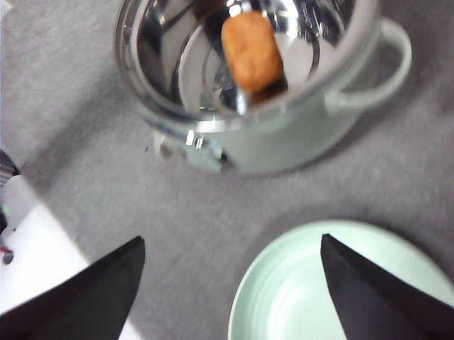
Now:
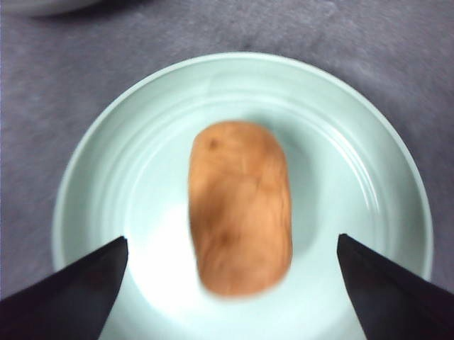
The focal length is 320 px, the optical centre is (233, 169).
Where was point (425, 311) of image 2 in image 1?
on the gripper
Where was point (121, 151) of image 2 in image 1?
[277, 265]
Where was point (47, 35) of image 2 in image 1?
[238, 179]
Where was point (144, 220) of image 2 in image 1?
[284, 312]
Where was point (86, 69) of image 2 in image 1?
[258, 204]
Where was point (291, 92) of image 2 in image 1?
[395, 252]
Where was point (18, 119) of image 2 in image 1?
[213, 227]
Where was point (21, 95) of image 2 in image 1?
[217, 213]
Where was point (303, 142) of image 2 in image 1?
hidden
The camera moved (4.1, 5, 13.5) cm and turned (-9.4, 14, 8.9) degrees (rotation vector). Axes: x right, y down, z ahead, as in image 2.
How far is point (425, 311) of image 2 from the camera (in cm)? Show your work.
Same point in image 1: it moves with the camera, so can't triangulate
Estimated depth ≈ 7.7 cm
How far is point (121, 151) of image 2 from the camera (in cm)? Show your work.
Same point in image 1: (277, 265)
Lens distortion: small
With the camera's turn undone = (277, 265) rotated by (9.4, -14, -8.9) degrees = (208, 208)
Disparity in x = 208 − 121 = 87 px
Pixels from centre = 208 − 233 = -25 px
Depth = (focal length × move right − pixels from centre × move ahead) / disparity = (320 × 4.1 − (-25) × 13.5) / 87 = (1312 − (-337.5)) / 87 = 1649.5 / 87 = 19.0 cm
